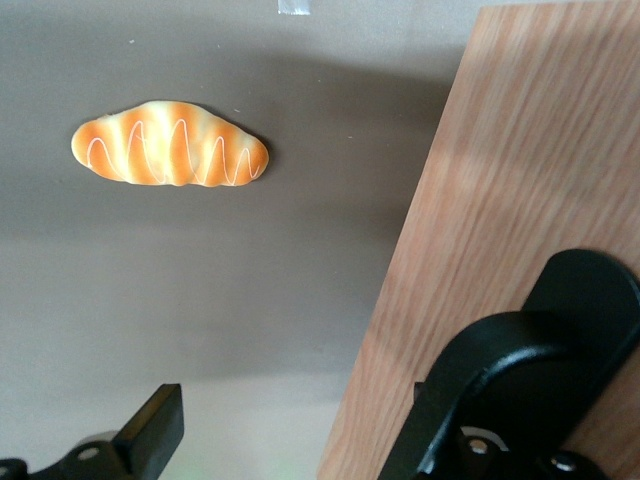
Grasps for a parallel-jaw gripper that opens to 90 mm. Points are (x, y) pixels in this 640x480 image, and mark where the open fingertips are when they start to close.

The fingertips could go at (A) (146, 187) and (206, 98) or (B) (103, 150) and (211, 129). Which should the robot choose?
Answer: A

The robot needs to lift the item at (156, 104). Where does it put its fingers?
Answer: [[177, 83], [179, 190]]

